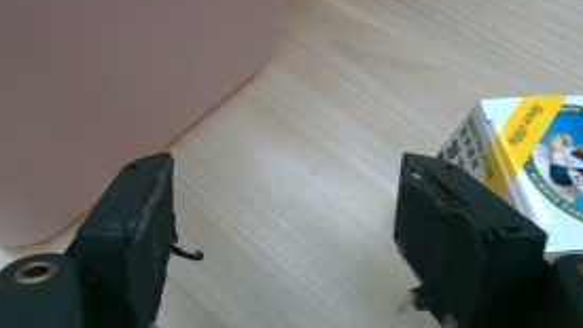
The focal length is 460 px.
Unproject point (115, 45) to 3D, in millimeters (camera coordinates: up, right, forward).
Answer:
(32, -48, 120)

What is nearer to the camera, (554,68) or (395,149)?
(395,149)

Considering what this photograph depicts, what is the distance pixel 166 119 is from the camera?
0.547ft

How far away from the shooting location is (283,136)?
19.4 centimetres

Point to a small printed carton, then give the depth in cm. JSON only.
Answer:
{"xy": [571, 176], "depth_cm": 12.2}

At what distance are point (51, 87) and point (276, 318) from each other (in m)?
0.100

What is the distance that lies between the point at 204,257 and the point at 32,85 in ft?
0.272

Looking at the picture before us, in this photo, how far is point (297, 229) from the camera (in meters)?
0.173

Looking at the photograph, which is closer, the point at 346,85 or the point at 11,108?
the point at 11,108

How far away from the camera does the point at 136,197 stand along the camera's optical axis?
7.9cm

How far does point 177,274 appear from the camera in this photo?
0.157m

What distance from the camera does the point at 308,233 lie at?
17.3 cm

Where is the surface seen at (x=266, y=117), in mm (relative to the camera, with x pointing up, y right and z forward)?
(20, -11, 198)

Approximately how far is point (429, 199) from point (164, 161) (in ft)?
0.174

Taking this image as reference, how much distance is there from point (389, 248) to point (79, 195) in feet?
0.369

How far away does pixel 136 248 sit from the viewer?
0.232 ft

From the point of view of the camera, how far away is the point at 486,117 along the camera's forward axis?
13.2 centimetres

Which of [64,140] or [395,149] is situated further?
[395,149]
